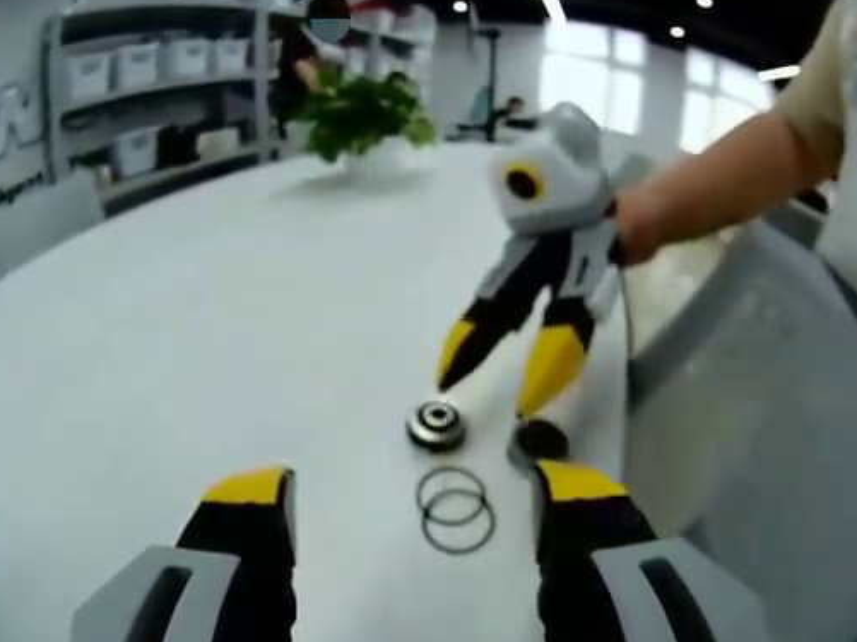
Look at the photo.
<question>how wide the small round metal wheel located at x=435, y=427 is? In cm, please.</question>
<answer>4.0</answer>
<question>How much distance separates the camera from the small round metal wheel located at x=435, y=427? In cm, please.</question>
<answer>23.6</answer>
